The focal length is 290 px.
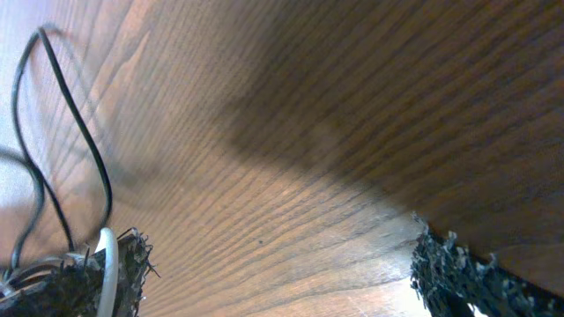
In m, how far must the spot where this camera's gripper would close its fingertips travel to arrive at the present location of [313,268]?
0.04

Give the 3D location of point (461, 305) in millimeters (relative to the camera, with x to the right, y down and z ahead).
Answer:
(47, 38, 73)

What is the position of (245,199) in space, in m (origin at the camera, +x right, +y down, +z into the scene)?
(-0.017, 0.021, 0.141)

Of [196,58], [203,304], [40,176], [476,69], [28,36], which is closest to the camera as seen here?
[476,69]

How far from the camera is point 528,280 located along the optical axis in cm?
8.1

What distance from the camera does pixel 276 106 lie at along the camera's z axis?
119 millimetres

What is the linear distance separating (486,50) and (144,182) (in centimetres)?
19.3

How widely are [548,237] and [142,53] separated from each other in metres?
0.20

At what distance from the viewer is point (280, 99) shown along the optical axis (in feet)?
0.39

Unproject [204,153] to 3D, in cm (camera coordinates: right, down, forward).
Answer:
(-3.9, -0.2, 15.1)

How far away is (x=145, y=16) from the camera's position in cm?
15.8

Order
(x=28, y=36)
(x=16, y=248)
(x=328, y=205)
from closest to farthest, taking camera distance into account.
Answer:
(x=328, y=205), (x=28, y=36), (x=16, y=248)

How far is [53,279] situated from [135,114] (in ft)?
0.44

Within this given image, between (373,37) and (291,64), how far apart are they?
0.106 feet

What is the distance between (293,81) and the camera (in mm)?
112

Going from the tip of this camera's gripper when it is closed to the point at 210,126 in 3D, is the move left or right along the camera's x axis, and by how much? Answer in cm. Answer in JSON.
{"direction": "left", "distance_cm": 3.5}

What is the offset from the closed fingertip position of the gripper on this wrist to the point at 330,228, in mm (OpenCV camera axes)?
(21, -6, 21)

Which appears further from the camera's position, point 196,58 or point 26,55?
point 26,55

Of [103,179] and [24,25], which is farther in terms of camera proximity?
[24,25]

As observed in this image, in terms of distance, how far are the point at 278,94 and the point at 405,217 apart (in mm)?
67

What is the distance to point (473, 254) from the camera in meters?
0.09

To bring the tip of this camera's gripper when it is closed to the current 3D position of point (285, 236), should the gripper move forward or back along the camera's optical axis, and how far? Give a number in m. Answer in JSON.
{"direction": "forward", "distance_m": 0.036}

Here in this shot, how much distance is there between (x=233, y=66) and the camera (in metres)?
0.13

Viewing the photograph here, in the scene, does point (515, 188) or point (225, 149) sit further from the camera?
point (225, 149)

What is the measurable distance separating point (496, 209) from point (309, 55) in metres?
0.08

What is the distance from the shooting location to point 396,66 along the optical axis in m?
0.09

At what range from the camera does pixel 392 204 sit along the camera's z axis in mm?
99
